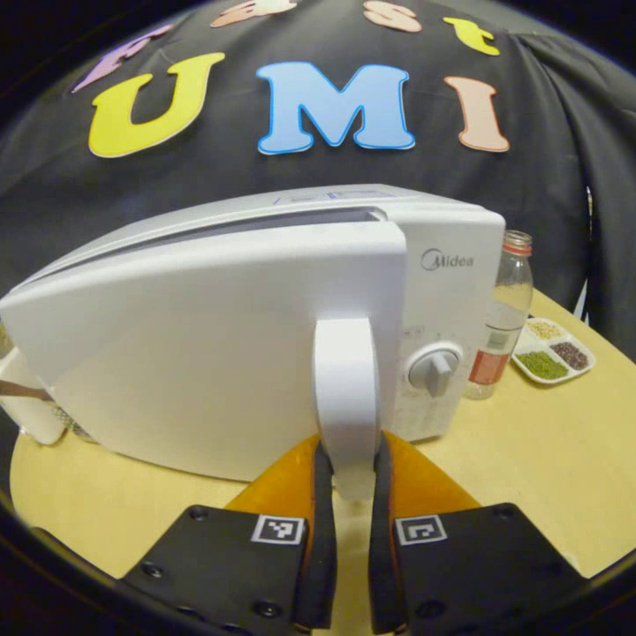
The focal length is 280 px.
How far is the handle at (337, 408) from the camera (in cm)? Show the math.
Real size ~ 2.1 cm
Edges: (315, 409), (377, 407)
Apparent size = sqrt((377 - 315)**2 + (409 - 407)**2) = 62 px
Distance = focal length * real size / apparent size = 280 * 2.1 / 62 = 9.5 cm
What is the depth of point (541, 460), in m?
0.245
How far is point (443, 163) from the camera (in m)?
0.582
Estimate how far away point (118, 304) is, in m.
0.092
